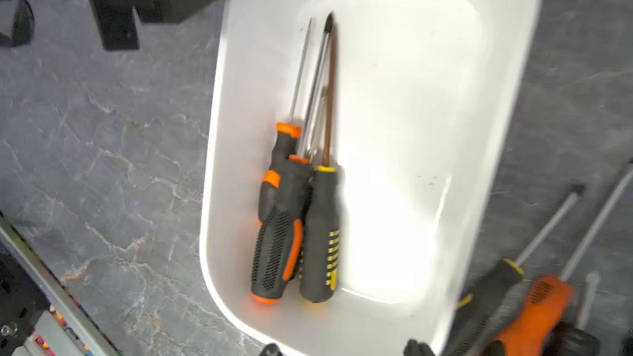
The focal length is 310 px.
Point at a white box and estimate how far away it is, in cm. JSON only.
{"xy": [448, 63], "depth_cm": 20.4}
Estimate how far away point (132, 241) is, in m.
0.30
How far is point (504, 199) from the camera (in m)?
0.23
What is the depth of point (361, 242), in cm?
23.8
